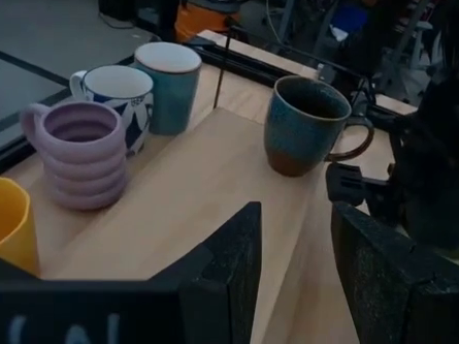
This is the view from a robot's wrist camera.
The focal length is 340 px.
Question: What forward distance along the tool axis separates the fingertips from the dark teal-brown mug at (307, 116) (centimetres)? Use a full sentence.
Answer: The remaining forward travel before the fingers are even with the dark teal-brown mug at (307, 116) is 28.3 cm.

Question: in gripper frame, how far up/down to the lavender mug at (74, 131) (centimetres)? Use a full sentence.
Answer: The TCP, moving up or down in the gripper frame to center on the lavender mug at (74, 131), needs to go 4.3 cm down.

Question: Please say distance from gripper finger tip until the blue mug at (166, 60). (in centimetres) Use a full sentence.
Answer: The blue mug at (166, 60) sits 43.0 cm from the gripper's fingertips.

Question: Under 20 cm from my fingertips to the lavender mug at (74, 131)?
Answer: no

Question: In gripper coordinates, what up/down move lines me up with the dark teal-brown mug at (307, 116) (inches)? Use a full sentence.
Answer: The up/down move of the end effector in its own frame that lines it up with the dark teal-brown mug at (307, 116) is 1.1 in down.

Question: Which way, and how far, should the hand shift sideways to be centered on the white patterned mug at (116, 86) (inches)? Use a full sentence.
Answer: The TCP must translate sideways to align with the white patterned mug at (116, 86), by 8.0 in to the left.

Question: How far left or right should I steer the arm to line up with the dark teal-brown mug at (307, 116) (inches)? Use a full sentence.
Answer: The off-center distance of the dark teal-brown mug at (307, 116) from the gripper centerline is 1.3 in to the right.

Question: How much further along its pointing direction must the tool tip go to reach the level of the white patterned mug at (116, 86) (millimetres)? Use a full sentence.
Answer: In the gripper's forward direction, the gap from the tips to the white patterned mug at (116, 86) measures 323 mm.

